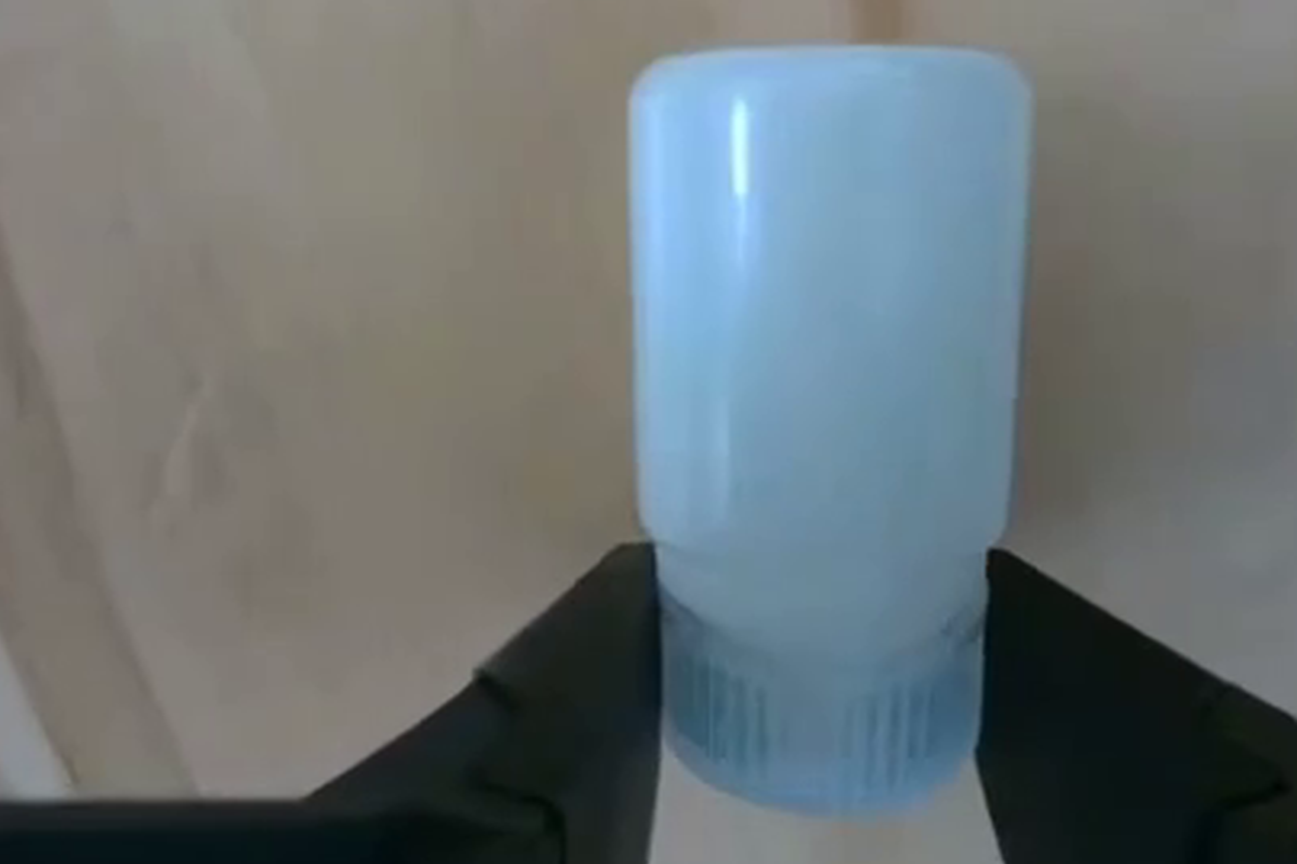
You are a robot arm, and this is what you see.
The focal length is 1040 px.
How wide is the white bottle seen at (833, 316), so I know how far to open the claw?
3.3 cm
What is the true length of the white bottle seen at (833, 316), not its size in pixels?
6.4 cm
